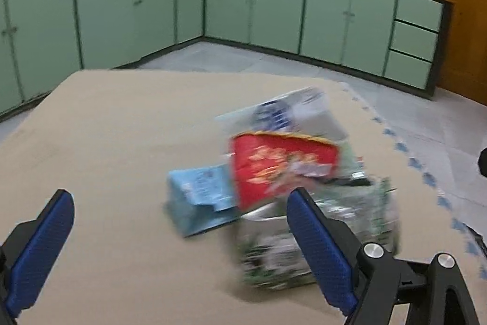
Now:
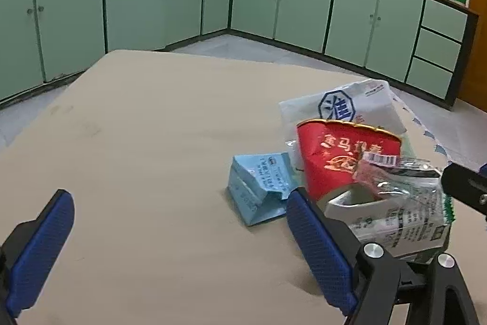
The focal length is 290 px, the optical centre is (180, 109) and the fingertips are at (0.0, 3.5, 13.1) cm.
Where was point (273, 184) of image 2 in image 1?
[210, 196]
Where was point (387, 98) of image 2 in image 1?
[326, 104]
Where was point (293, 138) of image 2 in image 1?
[228, 151]
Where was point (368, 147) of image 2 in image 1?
[302, 156]
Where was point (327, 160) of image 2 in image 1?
[255, 173]
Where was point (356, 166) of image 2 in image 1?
[279, 178]
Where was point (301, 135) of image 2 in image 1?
[231, 150]
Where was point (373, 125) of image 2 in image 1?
[309, 133]
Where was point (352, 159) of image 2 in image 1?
[283, 170]
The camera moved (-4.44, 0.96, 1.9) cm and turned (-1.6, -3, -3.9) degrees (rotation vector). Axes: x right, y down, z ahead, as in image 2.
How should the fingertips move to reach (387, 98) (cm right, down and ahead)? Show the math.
Same point in image 1: (326, 104)
Lens distortion: too large to triangulate
Depth ≈ 21.9 cm
Right of the camera ≈ 19.2 cm
Down from the camera ≈ -1.1 cm
From the fingertips = (right, down, depth) - fingertips = (19.2, -1.1, 21.9) - (0.0, 3.5, 13.1) = (19.2, -4.6, 8.8) cm
If I closed now, would that point be between the fingertips? no
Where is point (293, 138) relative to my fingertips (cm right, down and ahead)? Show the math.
Same point in image 1: (228, 151)
Lens distortion: too large to triangulate
Depth ≈ 24.3 cm
Right of the camera ≈ 10.0 cm
Down from the camera ≈ 2.5 cm
From the fingertips = (right, down, depth) - fingertips = (10.0, 2.5, 24.3) - (0.0, 3.5, 13.1) = (10.0, -1.0, 11.2) cm
If I closed now, would that point be between the fingertips? no
